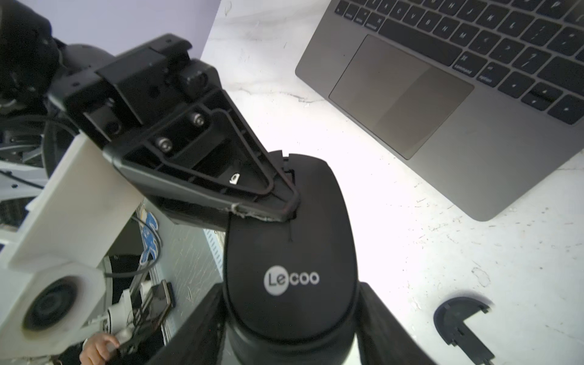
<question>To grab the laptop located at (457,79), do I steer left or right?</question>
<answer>right</answer>
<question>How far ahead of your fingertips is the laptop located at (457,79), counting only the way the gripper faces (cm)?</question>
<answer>16.2cm</answer>
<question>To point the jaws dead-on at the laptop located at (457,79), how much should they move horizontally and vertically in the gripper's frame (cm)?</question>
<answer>16.6cm right, then 7.9cm up</answer>
